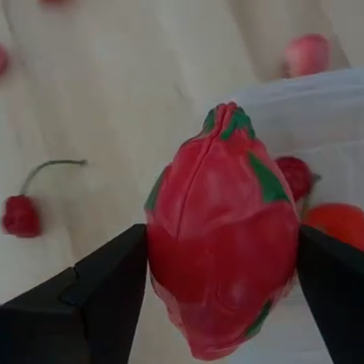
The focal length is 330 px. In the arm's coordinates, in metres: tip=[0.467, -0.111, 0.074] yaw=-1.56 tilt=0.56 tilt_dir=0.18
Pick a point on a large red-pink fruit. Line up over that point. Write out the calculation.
Large red-pink fruit: pixel (221, 273)
Where the gripper would land: (221, 242)
Error right in the picture ≈ 0.001 m
Error up in the picture ≈ -0.008 m
Picture right, in the arm's axes = (cos(yaw), sin(yaw)) = (cos(-1.56), sin(-1.56)) = (0.011, -1.000)
Picture up, in the arm's axes = (-sin(yaw), cos(yaw)) = (1.000, 0.011)
Move = error right × picture right + error up × picture up = 0.001 × (0.011, -1.000) + (-0.008) × (1.000, 0.011) = (-0.008, -0.001) m
Target = tip + move = (0.467, -0.111) + (-0.008, -0.001) = (0.459, -0.112) m
Distance to move = √((-0.008)² + (-0.001)²) = 0.008 m
Already lined up (within 0.02 m)? 0.008 < 0.02, so yes
